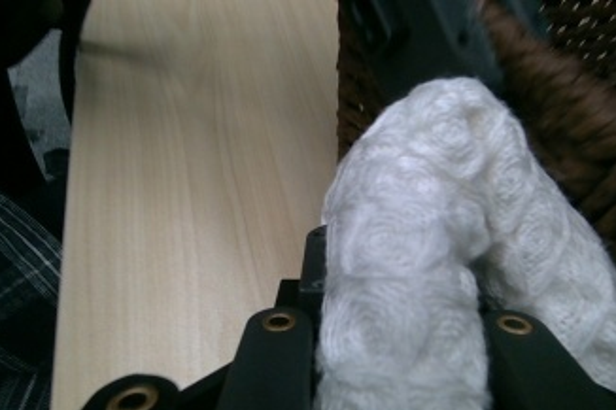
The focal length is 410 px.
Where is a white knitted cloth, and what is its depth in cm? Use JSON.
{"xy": [450, 216], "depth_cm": 7.1}
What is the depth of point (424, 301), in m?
0.06
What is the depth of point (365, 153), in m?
0.08
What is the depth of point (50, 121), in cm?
122.4
